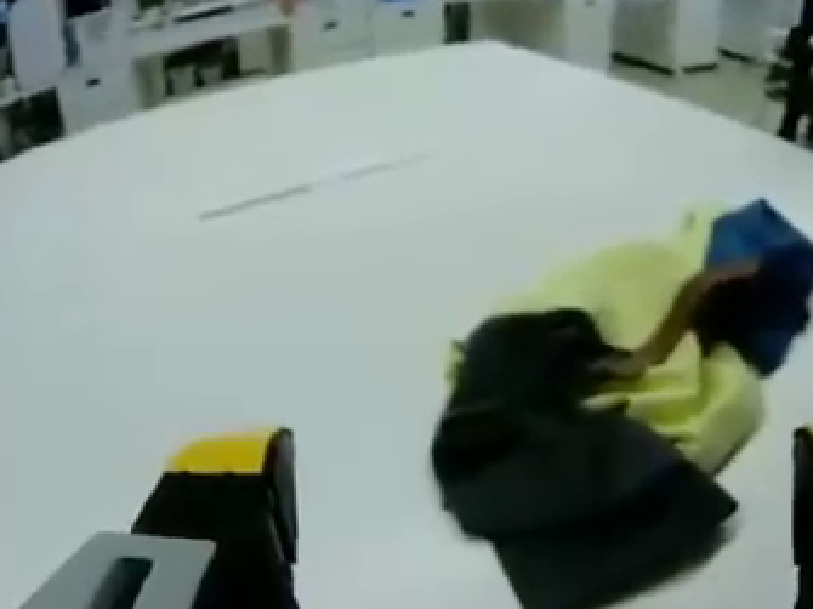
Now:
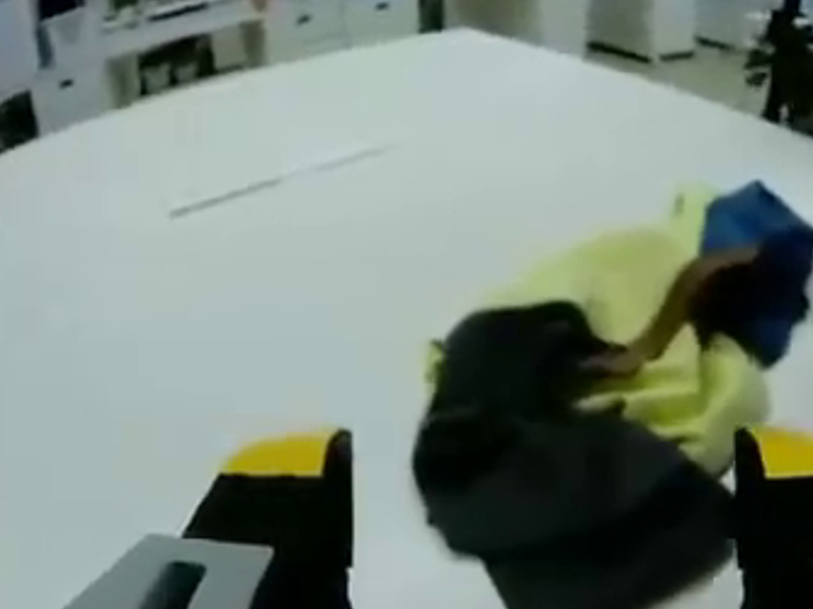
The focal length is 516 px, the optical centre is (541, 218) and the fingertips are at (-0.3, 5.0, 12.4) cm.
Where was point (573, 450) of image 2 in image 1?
[577, 444]
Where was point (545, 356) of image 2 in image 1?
[554, 359]
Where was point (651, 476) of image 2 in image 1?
[645, 471]
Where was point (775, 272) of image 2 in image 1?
[776, 287]
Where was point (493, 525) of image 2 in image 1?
[501, 510]
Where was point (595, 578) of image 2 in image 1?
[594, 562]
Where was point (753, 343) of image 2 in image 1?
[752, 352]
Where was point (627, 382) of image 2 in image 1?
[631, 384]
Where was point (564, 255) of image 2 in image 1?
[580, 265]
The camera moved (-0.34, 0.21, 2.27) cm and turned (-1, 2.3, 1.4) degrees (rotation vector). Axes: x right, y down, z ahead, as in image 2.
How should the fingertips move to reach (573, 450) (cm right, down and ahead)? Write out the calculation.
In image 1: (577, 444)
Lens distortion: significant, but it mostly cancels in the depth
With the camera's turn undone = (577, 444) rotated by (1, -2.3, -1.4) degrees = (561, 432)
Disparity in y = 432 - 450 = -18 px
Pixels from centre = 432 - 218 = 214 px
Depth = (focal length × move down - pixels from centre × move ahead) / disparity = (516 × 0.21 - 214 × 2.27) / (-18) = (108.36 - 485.78) / (-18) = -377.42 / (-18) = 21.0 cm
Right of the camera ≈ 1.4 cm
Down from the camera ≈ 10.2 cm
From the fingertips = (right, down, depth) - fingertips = (1.4, 10.2, 21.0) - (-0.3, 5.0, 12.4) = (1.7, 5.2, 8.6) cm
Is that point where the fingertips would close? no
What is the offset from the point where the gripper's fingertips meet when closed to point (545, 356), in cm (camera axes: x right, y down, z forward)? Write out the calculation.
In image 1: (554, 359)
Lens distortion: small
With the camera's turn undone = (554, 359) rotated by (1, -2.3, -1.4) degrees = (537, 349)
Disparity in x = 537 - 545 = -8 px, too small to triangulate
Depth by eye ≈ 25.5 cm
Right of the camera ≈ 0.2 cm
Down from the camera ≈ 7.0 cm
From the fingertips = (right, down, depth) - fingertips = (0.2, 7.0, 25.5) - (-0.3, 5.0, 12.4) = (0.5, 2.0, 13.1) cm
Is that point where the fingertips would close? no
